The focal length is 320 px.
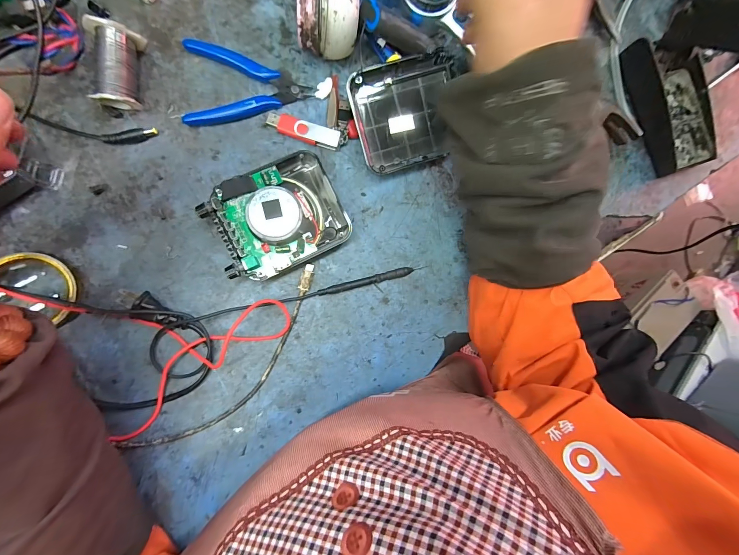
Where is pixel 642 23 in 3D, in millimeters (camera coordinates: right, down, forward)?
(348, -324, 408)

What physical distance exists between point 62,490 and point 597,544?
298 mm

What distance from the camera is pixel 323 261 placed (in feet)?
1.074

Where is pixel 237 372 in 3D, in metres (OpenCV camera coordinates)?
(-0.128, 0.092, 0.309)

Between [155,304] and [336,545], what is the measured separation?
0.784 ft

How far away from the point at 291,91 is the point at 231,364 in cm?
27.6

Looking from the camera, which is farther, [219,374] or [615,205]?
[615,205]

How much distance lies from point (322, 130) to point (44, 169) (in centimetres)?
25.4

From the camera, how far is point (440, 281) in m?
0.347

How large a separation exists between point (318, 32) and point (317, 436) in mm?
342

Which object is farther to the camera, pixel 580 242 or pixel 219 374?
pixel 219 374

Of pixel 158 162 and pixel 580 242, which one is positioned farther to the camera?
pixel 158 162

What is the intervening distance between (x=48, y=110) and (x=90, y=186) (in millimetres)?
80

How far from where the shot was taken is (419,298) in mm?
341

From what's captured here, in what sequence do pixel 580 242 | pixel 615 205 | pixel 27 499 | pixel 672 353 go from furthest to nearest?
pixel 672 353
pixel 615 205
pixel 580 242
pixel 27 499

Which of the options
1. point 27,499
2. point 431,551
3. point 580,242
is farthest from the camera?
point 580,242

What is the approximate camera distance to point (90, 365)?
0.949 feet

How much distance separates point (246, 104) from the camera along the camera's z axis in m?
0.312

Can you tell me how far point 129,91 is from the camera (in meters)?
0.289

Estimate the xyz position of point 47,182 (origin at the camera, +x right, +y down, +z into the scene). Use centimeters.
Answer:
(-29.2, -8.6, 29.0)

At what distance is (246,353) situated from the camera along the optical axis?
12.21 inches

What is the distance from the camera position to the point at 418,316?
1.113 ft

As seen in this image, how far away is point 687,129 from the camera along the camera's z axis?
39.8cm
